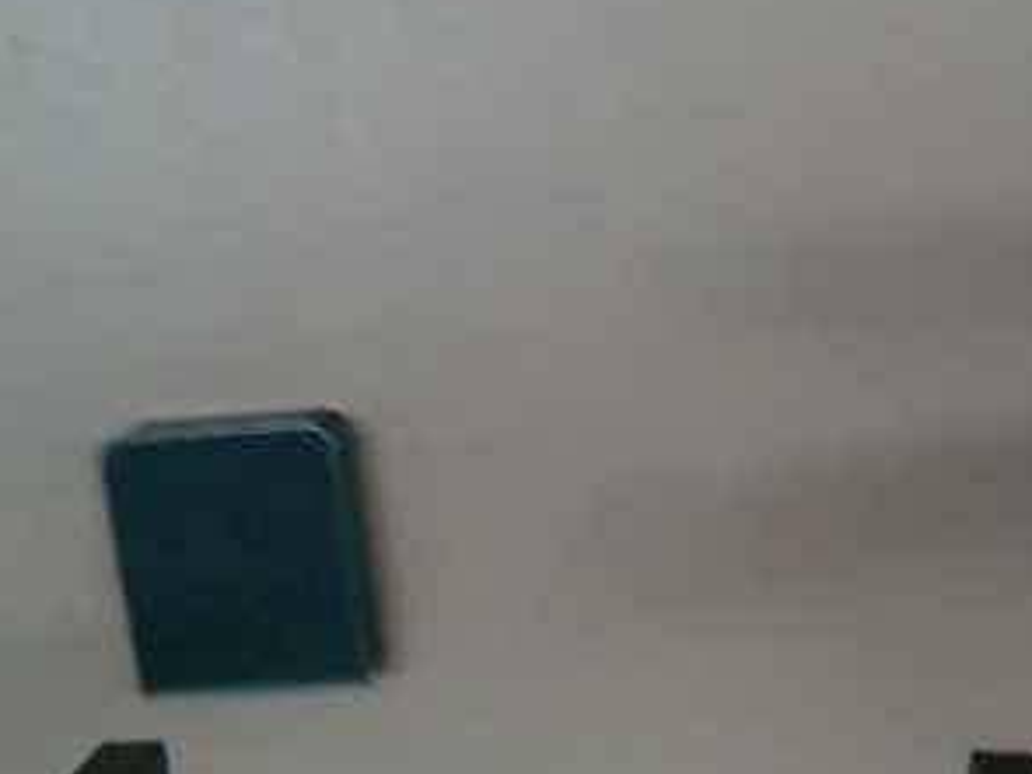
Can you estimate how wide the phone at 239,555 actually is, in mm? roughly 75 mm
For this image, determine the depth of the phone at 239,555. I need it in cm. roughly 40 cm
